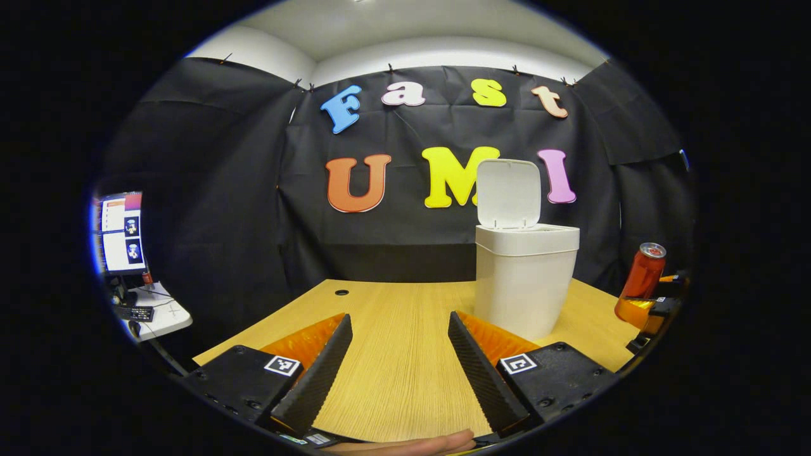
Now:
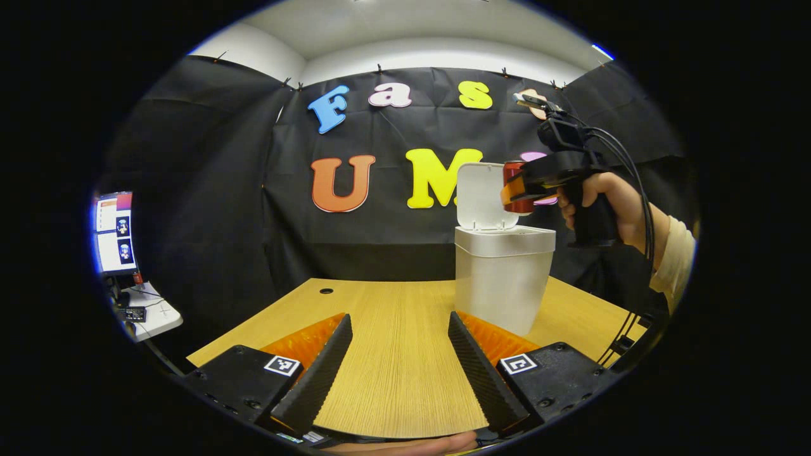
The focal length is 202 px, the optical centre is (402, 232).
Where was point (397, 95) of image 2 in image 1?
[410, 94]
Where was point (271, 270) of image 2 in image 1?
[286, 271]
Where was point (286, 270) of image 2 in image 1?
[301, 271]
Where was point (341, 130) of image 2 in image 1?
[355, 129]
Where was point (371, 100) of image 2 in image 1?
[384, 99]
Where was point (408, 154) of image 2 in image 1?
[424, 153]
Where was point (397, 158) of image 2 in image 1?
[413, 157]
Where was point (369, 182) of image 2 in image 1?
[385, 182]
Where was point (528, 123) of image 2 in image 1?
[543, 120]
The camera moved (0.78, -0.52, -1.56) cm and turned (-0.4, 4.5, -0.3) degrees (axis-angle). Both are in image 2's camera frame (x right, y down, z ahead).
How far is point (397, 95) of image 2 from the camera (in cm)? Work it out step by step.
Match in image 1: (410, 94)
Lens distortion: too large to triangulate
Depth by eye: about 82.5 cm
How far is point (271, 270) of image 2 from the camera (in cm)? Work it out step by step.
Match in image 1: (286, 271)
Lens distortion: too large to triangulate
Depth by eye: about 77.2 cm
